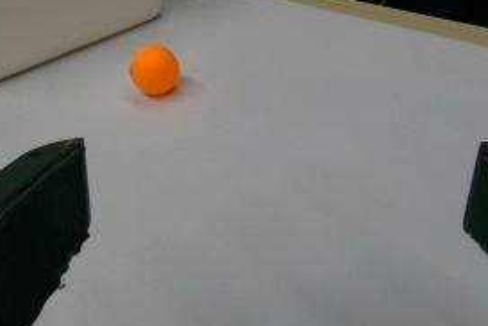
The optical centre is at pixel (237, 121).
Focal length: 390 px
<question>What are the coordinates, in centimeters, of the ball in a camera-centered frame with axes x right, y down, z forward?</question>
<answer>(-6.5, -4.0, 30.6)</answer>
